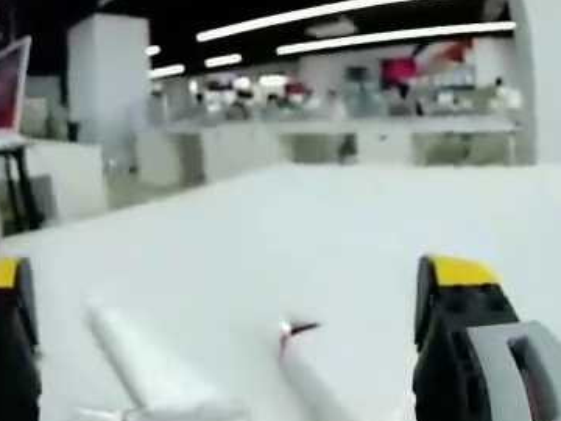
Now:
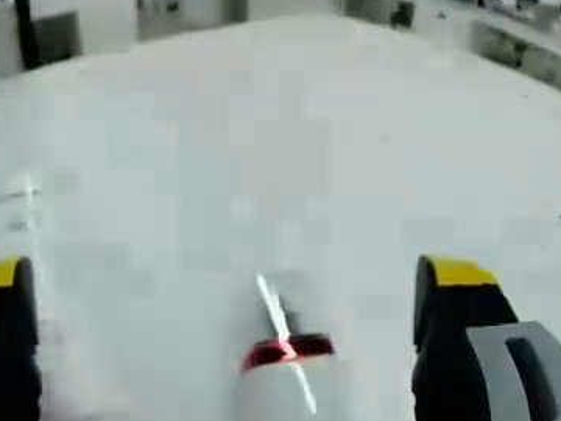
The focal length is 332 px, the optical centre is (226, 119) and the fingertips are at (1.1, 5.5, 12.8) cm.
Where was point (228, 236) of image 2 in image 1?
[234, 326]
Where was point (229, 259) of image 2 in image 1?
[238, 340]
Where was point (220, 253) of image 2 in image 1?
[230, 337]
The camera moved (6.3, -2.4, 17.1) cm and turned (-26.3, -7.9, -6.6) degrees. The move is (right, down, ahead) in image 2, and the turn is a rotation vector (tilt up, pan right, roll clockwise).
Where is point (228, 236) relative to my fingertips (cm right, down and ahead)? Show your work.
Same point in image 1: (234, 326)
Lens distortion: too large to triangulate
Estimated depth ≈ 21.6 cm
Right of the camera ≈ 0.1 cm
Down from the camera ≈ 7.9 cm
From the fingertips = (right, down, depth) - fingertips = (0.1, 7.9, 21.6) - (1.1, 5.5, 12.8) = (-1.0, 2.4, 8.8) cm
Is that point where the fingertips would close? no
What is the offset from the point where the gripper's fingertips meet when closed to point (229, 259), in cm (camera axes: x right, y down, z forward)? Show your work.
Same point in image 1: (238, 340)
Lens distortion: too large to triangulate
Estimated depth ≈ 19.8 cm
Right of the camera ≈ 0.2 cm
Down from the camera ≈ 8.9 cm
From the fingertips = (right, down, depth) - fingertips = (0.2, 8.9, 19.8) - (1.1, 5.5, 12.8) = (-0.9, 3.4, 7.0) cm
Is that point where the fingertips would close? no
